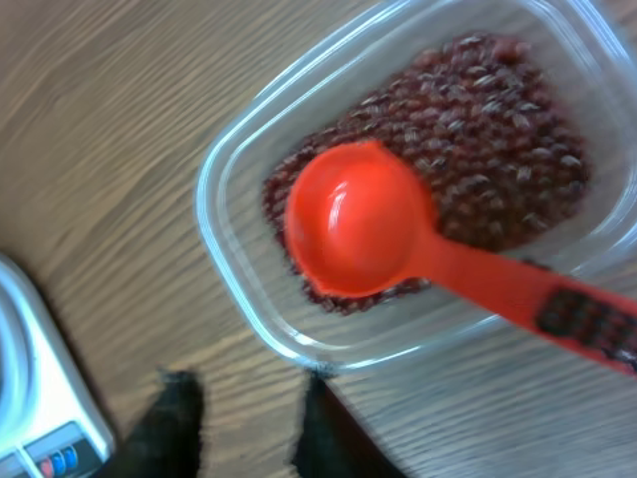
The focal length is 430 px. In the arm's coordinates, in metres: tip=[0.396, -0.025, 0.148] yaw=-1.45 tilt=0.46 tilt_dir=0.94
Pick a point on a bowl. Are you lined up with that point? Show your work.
Bowl: pixel (620, 114)
Going straight down, the gripper lands at: (337, 292)
Gap right in the picture ≈ 0.092 m
Gap up in the picture ≈ 0.069 m
Picture right, in the arm's axes = (cos(yaw), sin(yaw)) = (cos(-1.45), sin(-1.45)) = (0.121, -0.993)
Picture up, in the arm's axes = (-sin(yaw), cos(yaw)) = (0.993, 0.121)
Move = gap right × picture right + gap up × picture up = 0.092 × (0.121, -0.993) + 0.069 × (0.993, 0.121) = (0.080, -0.083) m
New position = tip + move = (0.396, -0.025) + (0.080, -0.083) = (0.476, -0.108) m
Length of the move = √(0.080² + (-0.083)²) = 0.115 m
Lined up (within 0.02 m)? 0.115 ≥ 0.02, so no
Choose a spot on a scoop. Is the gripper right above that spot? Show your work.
Scoop: pixel (365, 243)
Going straight down, the gripper lands at: (337, 292)
Gap right in the picture ≈ 0.011 m
Gap up in the picture ≈ 0.021 m
Picture right, in the arm's axes = (cos(yaw), sin(yaw)) = (cos(-1.45), sin(-1.45)) = (0.121, -0.993)
Picture up, in the arm's axes = (-sin(yaw), cos(yaw)) = (0.993, 0.121)
Move = gap right × picture right + gap up × picture up = 0.011 × (0.121, -0.993) + 0.021 × (0.993, 0.121) = (0.022, -0.008) m
New position = tip + move = (0.396, -0.025) + (0.022, -0.008) = (0.418, -0.033) m
Length of the move = √(0.022² + (-0.008)²) = 0.023 m
Lined up (within 0.02 m)? 0.023 ≥ 0.02, so no
